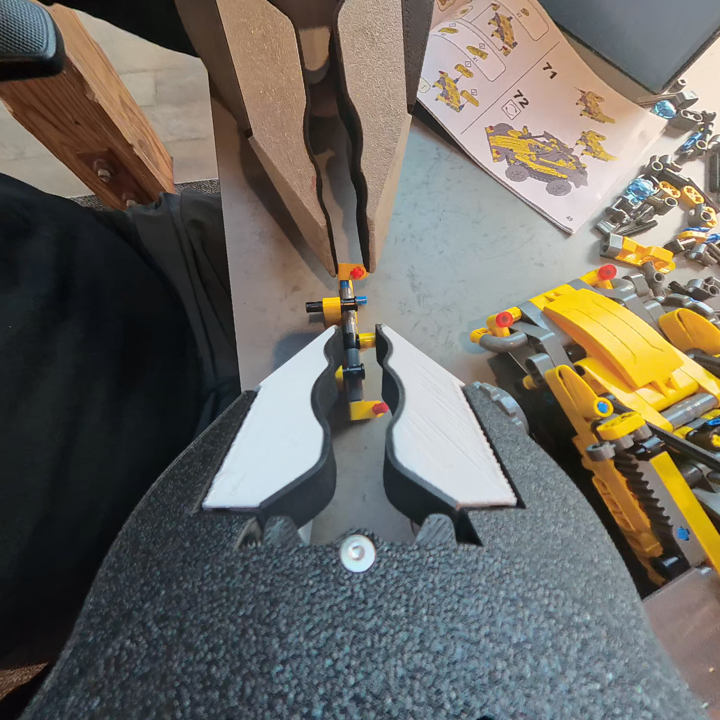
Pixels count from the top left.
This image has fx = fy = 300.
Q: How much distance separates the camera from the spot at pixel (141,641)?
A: Looks like 42 mm.
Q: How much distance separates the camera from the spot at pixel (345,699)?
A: Looks like 38 mm.
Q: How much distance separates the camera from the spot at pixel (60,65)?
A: Looks like 259 mm.
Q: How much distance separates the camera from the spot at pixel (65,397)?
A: Looks like 157 mm.
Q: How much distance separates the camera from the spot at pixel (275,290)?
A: Looks like 180 mm.
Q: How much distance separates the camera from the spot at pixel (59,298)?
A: Looks like 165 mm.
